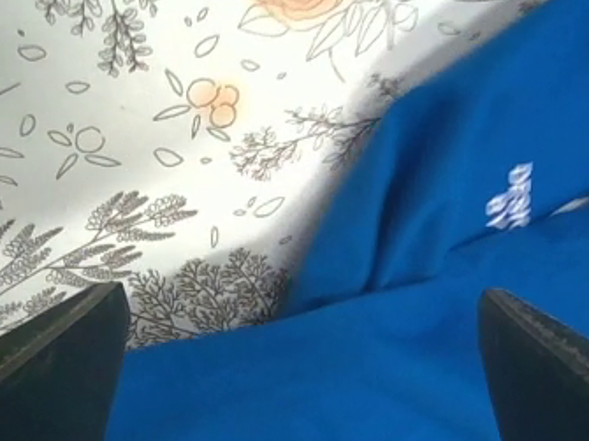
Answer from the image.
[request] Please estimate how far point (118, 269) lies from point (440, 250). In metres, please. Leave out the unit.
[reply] 0.111
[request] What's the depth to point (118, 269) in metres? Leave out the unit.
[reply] 0.223
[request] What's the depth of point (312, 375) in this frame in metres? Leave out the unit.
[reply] 0.247
